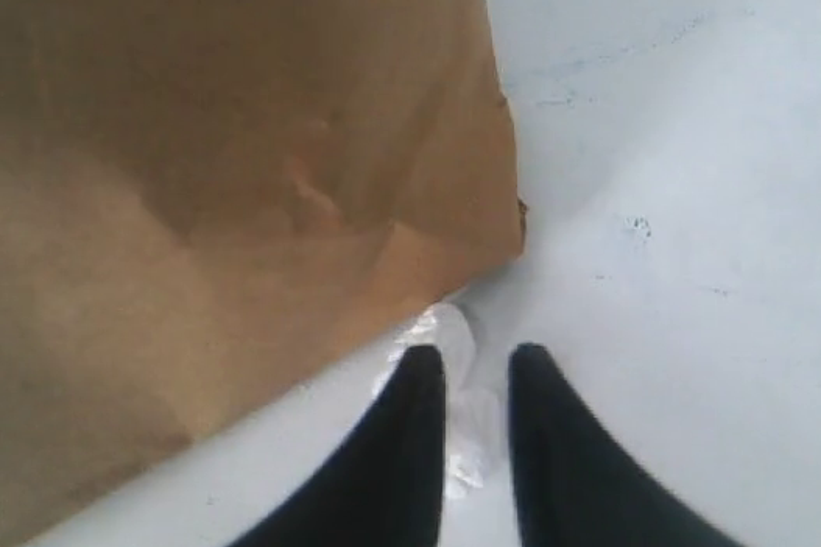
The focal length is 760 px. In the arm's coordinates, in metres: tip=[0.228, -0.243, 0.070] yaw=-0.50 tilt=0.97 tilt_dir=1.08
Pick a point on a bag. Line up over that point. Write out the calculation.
Bag: at (243, 153)
Where the gripper would land: (473, 499)
Gap right in the image ≈ -0.035 m
Gap up in the image ≈ 0.028 m
Image right, in the arm's axes = (cos(yaw), sin(yaw)) = (cos(-0.50), sin(-0.50)) = (0.878, -0.479)
Image up, in the arm's axes = (-sin(yaw), cos(yaw)) = (0.479, 0.878)
Move = gap right * image right + gap up * image up = -0.035 * (0.878, -0.479) + 0.028 * (0.479, 0.878) = (-0.017, 0.041) m
New position = tip + move = (0.228, -0.243) + (-0.017, 0.041) = (0.211, -0.202) m
Distance to move = sqrt((-0.017)^2 + 0.041^2) = 0.044 m
Lined up to begin with (within 0.02 m)? 0.044 >= 0.02, so no
